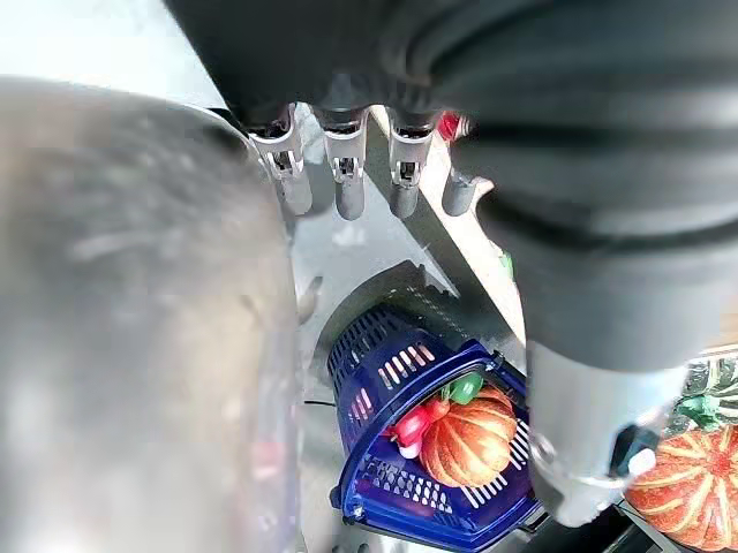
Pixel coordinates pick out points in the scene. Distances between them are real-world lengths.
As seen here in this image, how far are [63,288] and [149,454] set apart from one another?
0.05m

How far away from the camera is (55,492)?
76 mm

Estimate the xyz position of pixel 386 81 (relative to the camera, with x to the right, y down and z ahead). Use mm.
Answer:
(2, -43, 70)

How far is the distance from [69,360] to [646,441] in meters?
0.13

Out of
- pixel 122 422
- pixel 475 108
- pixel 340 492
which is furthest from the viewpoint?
pixel 340 492

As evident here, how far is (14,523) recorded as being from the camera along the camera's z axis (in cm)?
7.0

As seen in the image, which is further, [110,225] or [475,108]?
[110,225]

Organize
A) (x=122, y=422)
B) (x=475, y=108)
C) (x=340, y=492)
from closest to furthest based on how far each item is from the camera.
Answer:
(x=475, y=108)
(x=122, y=422)
(x=340, y=492)

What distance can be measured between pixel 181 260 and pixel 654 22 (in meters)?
0.12

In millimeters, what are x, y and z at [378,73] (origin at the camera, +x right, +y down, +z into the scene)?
(1, -44, 69)

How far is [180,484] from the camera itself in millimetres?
95

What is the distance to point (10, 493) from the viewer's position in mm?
71

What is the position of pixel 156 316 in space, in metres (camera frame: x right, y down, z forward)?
(-0.063, 0.005, 0.105)

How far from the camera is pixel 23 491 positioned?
73mm

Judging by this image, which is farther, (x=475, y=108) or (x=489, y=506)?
(x=489, y=506)

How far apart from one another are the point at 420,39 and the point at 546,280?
4.4cm

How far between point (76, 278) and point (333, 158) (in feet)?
0.31

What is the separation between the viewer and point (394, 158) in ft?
0.51

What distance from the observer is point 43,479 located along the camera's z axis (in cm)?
7.5

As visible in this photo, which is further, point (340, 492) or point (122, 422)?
point (340, 492)

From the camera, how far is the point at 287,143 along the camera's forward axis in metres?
0.13

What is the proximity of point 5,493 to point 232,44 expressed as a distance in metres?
0.10

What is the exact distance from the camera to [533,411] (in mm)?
86
